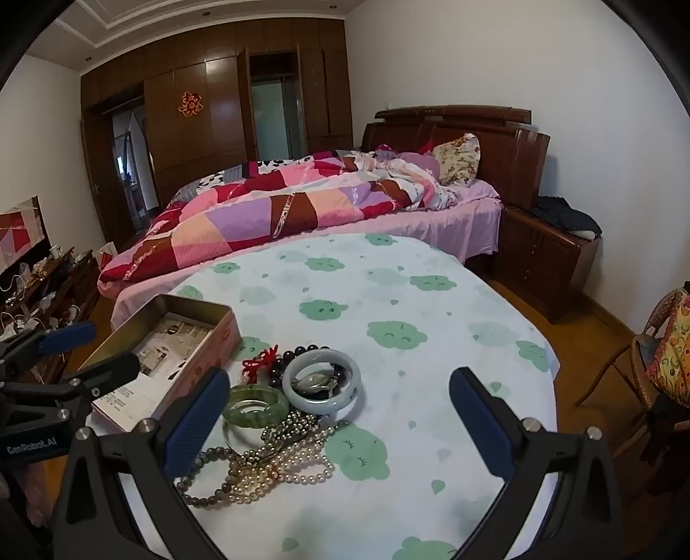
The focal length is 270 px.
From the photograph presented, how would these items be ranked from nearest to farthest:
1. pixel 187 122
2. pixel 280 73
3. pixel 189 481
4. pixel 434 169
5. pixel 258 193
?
pixel 189 481 → pixel 258 193 → pixel 434 169 → pixel 187 122 → pixel 280 73

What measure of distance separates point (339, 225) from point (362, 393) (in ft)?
2.864

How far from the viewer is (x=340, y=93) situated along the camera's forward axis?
277.6 cm

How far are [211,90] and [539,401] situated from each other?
11.960ft

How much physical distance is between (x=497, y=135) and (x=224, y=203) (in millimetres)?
1575

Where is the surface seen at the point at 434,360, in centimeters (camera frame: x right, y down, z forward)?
(10.5, 7.2, 26.4)

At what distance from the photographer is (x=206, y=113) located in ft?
7.605

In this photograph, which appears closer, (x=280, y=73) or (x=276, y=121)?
(x=280, y=73)

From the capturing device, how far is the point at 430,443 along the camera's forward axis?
18.8cm

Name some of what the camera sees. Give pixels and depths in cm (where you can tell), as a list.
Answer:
- cluttered dresser (34,293)
- patchwork quilt (280,215): 94.9 cm
- pearl strand (284,469)
- pale jade bangle (324,381)
- green bangle (255,406)
- cushion (668,357)

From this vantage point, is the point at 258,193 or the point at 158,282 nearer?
the point at 158,282

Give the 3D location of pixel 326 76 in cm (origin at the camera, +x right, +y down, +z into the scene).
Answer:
(-13.8, -282.0, 255.9)

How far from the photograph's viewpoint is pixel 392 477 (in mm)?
167

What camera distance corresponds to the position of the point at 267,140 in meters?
3.423

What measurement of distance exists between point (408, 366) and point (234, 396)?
0.181 m

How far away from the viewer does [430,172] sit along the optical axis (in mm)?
1310

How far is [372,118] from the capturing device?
8.593 feet

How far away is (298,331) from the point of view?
12.94 inches
